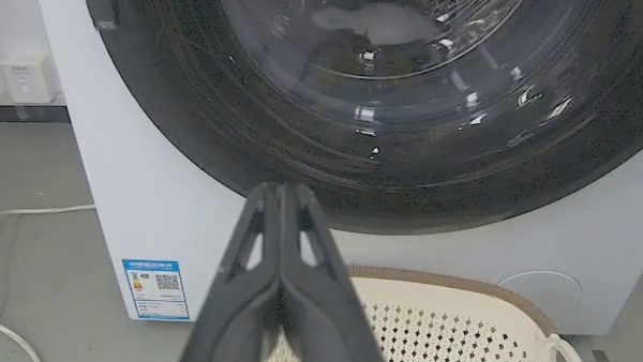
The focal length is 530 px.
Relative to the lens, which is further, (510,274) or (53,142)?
(53,142)

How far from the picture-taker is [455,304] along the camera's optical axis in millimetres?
596

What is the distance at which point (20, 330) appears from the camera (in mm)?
702

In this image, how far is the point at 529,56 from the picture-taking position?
0.457 m

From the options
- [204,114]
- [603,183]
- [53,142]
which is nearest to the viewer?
[204,114]

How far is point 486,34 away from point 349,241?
0.254m

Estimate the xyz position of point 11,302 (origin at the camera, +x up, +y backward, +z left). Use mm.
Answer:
(-180, -742, 454)

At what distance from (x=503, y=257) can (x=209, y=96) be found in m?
0.368

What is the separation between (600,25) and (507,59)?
0.269ft

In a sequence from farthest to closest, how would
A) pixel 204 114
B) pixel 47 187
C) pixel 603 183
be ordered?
pixel 47 187 → pixel 603 183 → pixel 204 114

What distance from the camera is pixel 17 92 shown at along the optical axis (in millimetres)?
1094

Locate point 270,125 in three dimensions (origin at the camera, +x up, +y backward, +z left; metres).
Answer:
(0.049, -0.471, 0.045)

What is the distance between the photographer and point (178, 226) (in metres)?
0.578

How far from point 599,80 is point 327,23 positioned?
8.99 inches

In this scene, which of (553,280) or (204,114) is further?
(553,280)

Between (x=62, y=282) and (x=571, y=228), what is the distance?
693 mm

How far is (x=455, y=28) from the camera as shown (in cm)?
46.4

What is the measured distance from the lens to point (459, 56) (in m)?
0.476

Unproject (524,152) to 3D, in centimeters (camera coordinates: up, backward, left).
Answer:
(2.4, -46.2, -17.5)

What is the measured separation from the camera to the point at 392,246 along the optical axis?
58.8cm

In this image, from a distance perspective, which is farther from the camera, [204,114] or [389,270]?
[389,270]

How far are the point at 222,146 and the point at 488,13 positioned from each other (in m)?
0.259

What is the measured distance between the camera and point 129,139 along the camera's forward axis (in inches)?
20.03
